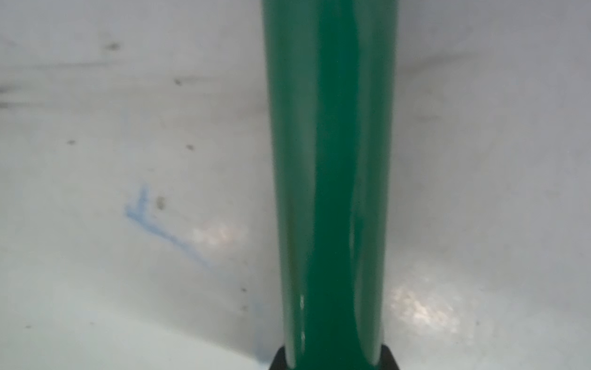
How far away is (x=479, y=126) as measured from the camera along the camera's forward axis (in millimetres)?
68

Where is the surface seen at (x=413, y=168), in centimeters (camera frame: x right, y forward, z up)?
(2.8, 7.2, 0.4)

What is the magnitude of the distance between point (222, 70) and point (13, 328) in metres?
0.089

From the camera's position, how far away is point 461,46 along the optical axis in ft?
0.206

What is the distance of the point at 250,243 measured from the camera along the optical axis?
3.26 inches

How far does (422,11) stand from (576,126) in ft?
0.142

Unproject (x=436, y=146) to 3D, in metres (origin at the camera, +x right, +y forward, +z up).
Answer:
(0.033, 0.070, 0.008)

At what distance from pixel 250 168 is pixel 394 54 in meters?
0.040

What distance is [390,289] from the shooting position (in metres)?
0.084

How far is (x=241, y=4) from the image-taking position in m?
0.065

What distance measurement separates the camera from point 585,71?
0.062 metres

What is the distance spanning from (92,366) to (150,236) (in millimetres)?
46

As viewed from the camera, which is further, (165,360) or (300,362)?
(165,360)

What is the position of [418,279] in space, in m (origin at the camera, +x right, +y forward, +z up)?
(0.033, 0.082, -0.024)

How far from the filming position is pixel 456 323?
8.7 centimetres

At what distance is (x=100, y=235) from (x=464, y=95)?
9.2 centimetres

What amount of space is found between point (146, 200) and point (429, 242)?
7.1 centimetres

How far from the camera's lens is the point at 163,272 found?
0.286 feet

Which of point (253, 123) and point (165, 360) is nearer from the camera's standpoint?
point (253, 123)

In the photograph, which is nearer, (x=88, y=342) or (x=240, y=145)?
(x=240, y=145)

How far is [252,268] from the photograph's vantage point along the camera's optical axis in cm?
8.5
